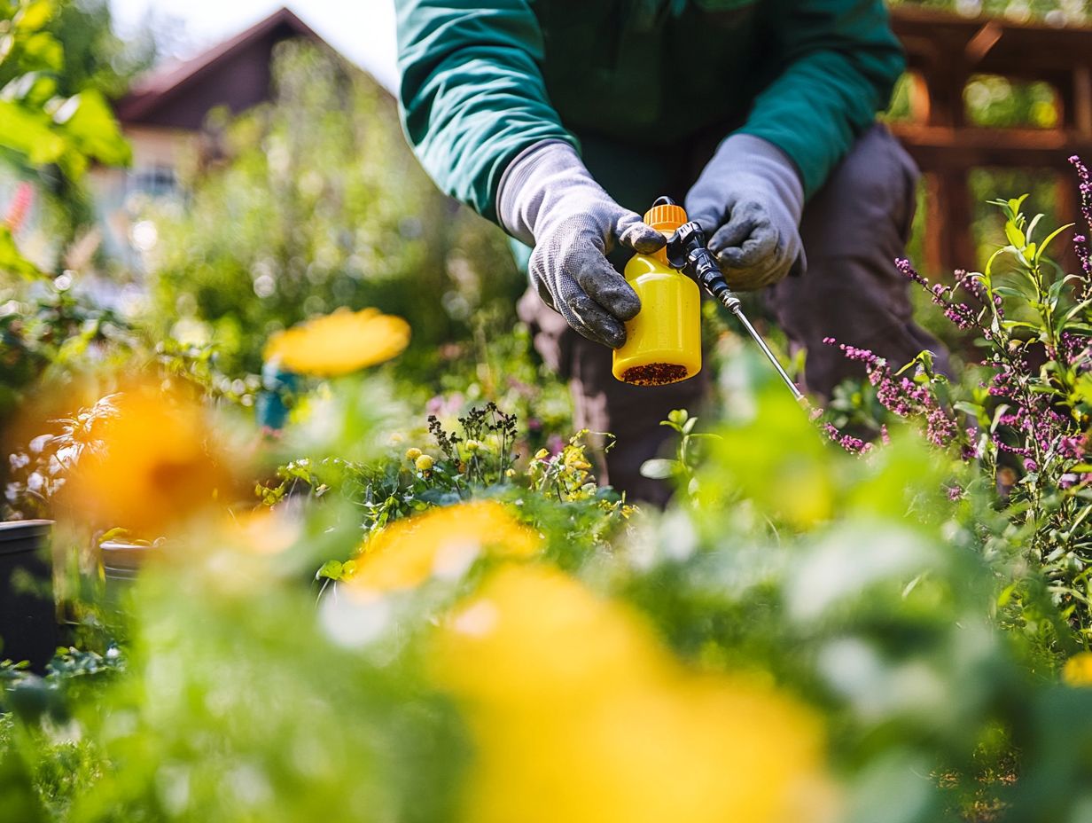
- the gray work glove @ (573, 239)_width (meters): 0.13
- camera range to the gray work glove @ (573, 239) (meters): 1.50
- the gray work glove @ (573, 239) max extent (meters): 0.23
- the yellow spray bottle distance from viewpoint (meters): 1.49
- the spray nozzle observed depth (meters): 1.49
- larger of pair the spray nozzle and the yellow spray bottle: spray nozzle
